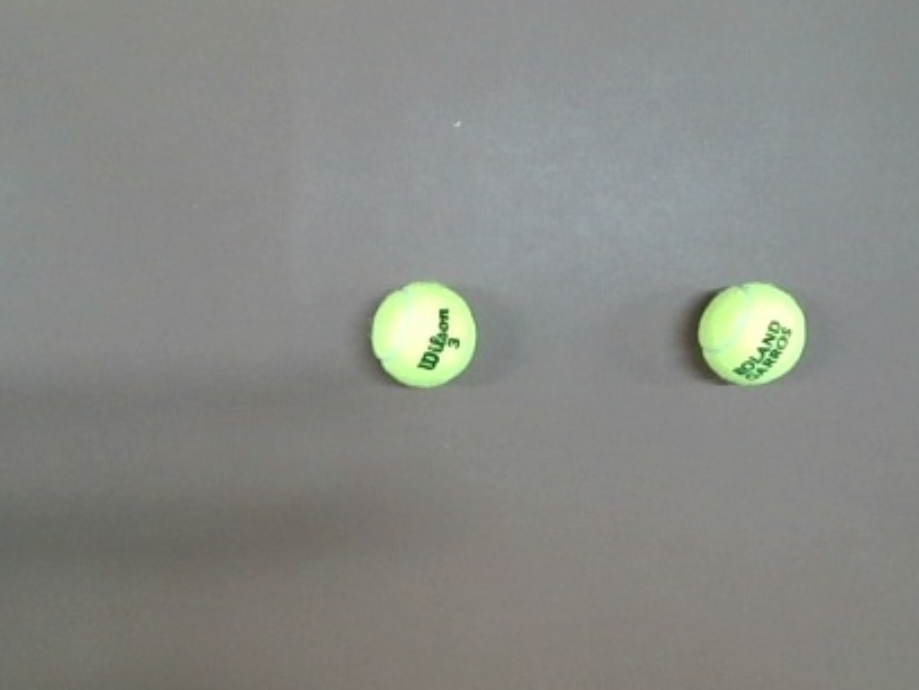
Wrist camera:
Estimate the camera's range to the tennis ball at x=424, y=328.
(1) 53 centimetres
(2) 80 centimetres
1
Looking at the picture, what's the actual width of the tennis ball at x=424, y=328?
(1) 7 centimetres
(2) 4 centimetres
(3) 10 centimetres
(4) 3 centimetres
1
